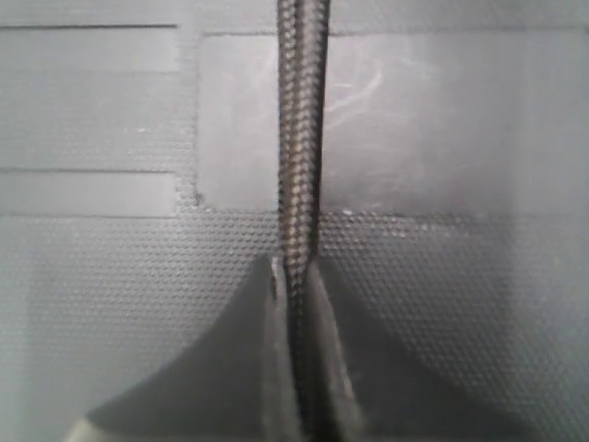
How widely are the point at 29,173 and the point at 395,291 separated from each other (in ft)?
0.32

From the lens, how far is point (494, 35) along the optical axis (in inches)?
4.69

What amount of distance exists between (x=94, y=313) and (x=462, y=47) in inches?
4.47

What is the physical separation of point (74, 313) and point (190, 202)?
41 mm

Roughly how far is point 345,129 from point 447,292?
0.05 m

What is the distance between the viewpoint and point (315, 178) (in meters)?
0.12

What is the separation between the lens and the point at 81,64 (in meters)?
0.13

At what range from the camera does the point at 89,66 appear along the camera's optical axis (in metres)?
0.13

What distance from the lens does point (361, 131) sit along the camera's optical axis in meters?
0.12

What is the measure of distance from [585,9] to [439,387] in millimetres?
100

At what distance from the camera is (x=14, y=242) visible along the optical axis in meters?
0.13

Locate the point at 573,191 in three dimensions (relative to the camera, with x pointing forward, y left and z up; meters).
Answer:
(0.118, -0.066, 0.007)

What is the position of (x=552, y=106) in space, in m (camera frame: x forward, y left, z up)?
(0.118, -0.061, 0.027)

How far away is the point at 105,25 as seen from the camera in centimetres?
12.9

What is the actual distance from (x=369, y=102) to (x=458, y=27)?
28mm

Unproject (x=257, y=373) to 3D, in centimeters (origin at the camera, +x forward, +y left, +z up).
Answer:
(7.0, 0.5, -2.1)

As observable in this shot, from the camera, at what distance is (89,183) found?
131 millimetres

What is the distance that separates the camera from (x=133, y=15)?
128mm
